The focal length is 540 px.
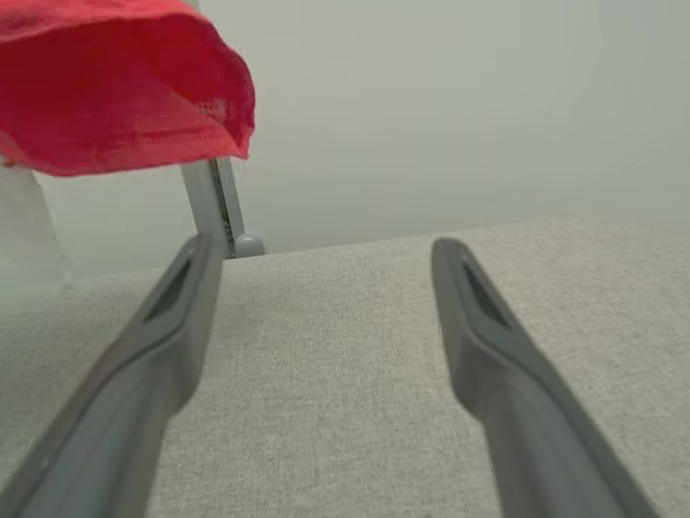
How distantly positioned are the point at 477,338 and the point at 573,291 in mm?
282

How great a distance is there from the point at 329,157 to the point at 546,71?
0.28 metres

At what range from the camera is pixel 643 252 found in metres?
0.37

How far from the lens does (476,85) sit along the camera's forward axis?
63.5 cm

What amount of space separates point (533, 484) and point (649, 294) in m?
0.31

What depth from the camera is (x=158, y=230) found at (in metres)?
0.71

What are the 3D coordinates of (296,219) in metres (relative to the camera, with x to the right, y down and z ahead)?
(-0.066, -0.055, 0.717)

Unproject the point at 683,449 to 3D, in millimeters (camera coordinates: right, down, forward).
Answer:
(143, 81, 231)

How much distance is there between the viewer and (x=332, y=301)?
1.169ft

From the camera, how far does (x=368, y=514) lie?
0.22 metres

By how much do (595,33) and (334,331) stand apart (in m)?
0.51

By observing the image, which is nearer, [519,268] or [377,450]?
[377,450]

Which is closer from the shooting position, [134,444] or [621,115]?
[134,444]

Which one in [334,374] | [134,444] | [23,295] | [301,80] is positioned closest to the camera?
[134,444]

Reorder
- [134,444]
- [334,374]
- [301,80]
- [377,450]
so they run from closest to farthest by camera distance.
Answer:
[134,444], [377,450], [334,374], [301,80]

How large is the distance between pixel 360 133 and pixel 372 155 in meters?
0.03

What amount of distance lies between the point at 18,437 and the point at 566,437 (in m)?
0.29

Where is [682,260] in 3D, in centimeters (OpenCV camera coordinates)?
(22.9, 0.1, 36.4)

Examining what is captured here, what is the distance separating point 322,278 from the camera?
389mm

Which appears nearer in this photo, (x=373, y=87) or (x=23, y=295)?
(x=23, y=295)

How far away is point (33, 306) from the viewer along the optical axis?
0.40 meters

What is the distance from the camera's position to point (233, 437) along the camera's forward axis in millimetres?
259

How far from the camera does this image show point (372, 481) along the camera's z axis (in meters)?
0.23
